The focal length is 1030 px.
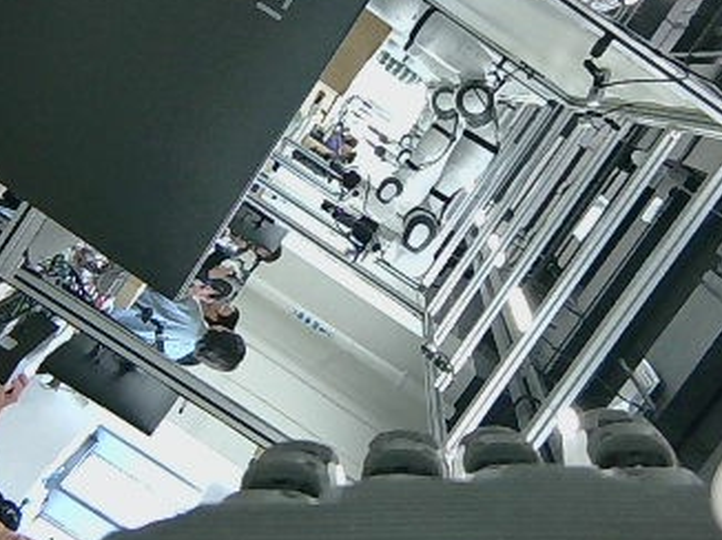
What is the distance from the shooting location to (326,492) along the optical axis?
0.517ft

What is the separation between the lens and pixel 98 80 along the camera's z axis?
696 millimetres

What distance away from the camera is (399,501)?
0.133 meters

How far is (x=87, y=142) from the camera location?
713 mm

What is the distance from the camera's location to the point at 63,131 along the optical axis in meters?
0.714

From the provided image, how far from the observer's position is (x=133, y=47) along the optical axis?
684 mm

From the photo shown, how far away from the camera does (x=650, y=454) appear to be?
19.9 cm

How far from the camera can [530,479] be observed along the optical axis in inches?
5.40

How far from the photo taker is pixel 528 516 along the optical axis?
0.423ft
